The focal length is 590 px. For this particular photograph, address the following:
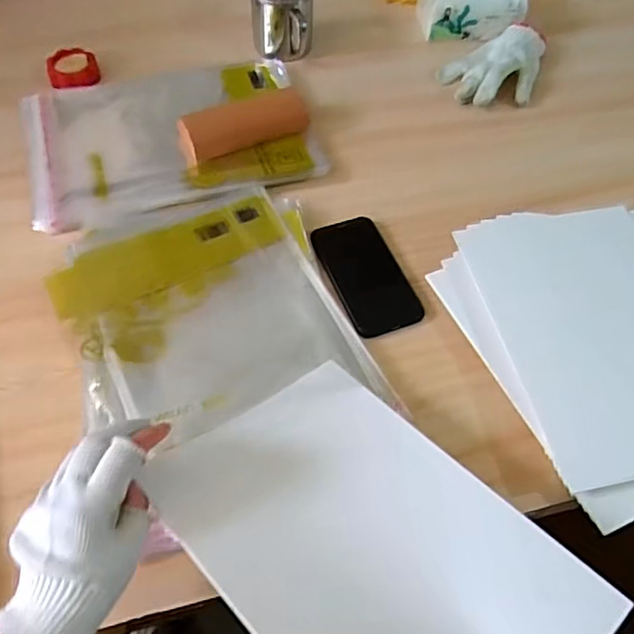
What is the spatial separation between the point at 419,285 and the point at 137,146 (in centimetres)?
38.8

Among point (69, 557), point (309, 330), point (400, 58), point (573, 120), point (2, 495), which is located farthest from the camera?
point (400, 58)

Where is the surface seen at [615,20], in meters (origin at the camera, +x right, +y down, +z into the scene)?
(0.435, -0.431, 0.865)

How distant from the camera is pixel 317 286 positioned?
622 millimetres

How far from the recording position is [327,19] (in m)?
0.828

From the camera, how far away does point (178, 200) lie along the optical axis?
67.9cm

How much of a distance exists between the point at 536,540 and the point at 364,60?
2.230 feet

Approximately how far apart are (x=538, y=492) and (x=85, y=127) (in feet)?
2.126

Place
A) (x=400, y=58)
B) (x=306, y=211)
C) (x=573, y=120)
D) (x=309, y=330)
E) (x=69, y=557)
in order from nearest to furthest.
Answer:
(x=69, y=557) → (x=309, y=330) → (x=306, y=211) → (x=573, y=120) → (x=400, y=58)

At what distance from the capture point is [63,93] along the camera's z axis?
2.471 feet

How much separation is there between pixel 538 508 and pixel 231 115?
0.542 metres

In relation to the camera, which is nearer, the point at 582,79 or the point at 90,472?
the point at 90,472

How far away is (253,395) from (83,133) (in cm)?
41.1

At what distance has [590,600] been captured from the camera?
1.303ft

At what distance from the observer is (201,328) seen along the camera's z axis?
0.593m

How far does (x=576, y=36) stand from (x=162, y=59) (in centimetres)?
58.9

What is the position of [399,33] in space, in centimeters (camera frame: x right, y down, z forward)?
(11.8, -40.7, 85.2)

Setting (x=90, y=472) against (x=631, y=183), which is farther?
(x=631, y=183)

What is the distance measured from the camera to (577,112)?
773 mm

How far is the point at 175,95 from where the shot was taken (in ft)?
2.571

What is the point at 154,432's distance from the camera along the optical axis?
41.2 centimetres

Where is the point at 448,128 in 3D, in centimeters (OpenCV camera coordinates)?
(16.9, -24.3, 76.4)
